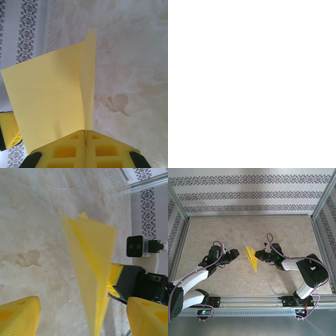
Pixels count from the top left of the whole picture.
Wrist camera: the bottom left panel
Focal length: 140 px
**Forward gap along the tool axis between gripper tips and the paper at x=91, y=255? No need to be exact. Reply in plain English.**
The remaining forward travel before the fingers are even with the paper at x=91, y=255 is 8 cm.

